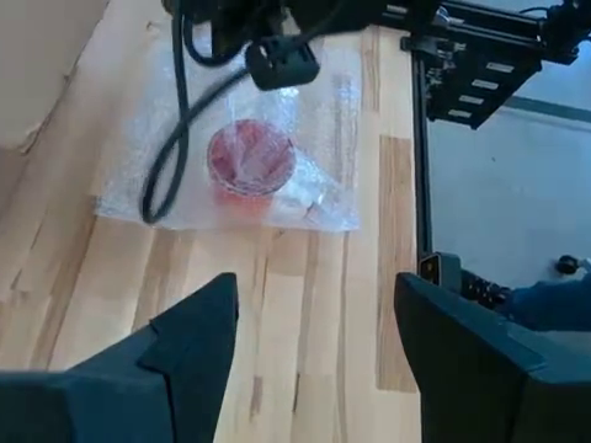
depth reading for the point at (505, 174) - 62.6 inches
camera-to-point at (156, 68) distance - 21.4 inches
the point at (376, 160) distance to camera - 21.4 inches
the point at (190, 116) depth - 19.9 inches
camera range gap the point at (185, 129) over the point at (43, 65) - 10.2 inches
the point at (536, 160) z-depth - 64.5 inches
